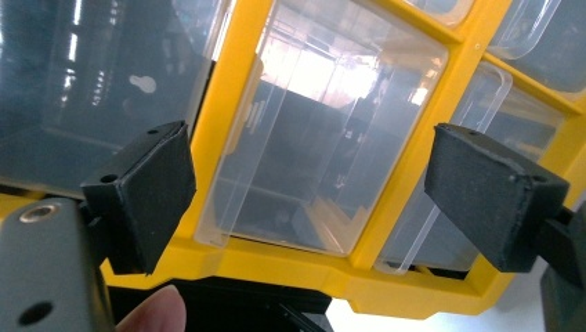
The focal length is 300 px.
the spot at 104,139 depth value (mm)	112
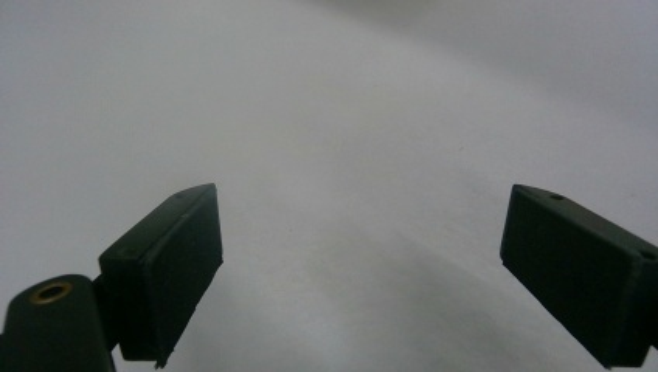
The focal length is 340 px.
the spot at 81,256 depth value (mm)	140
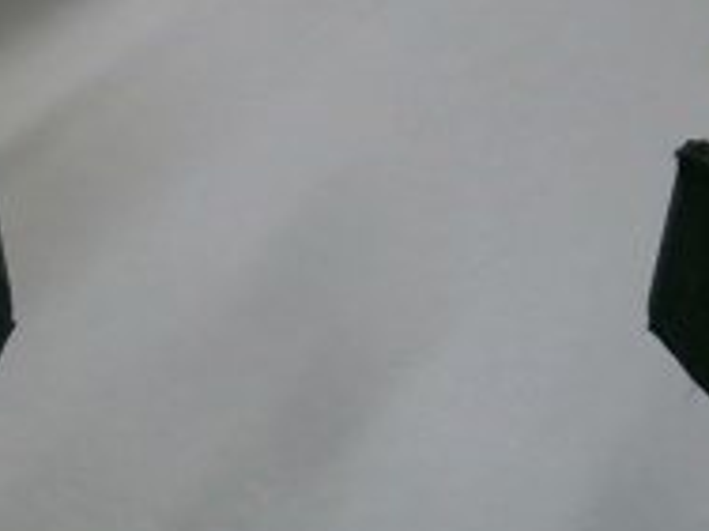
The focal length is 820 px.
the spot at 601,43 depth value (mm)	247
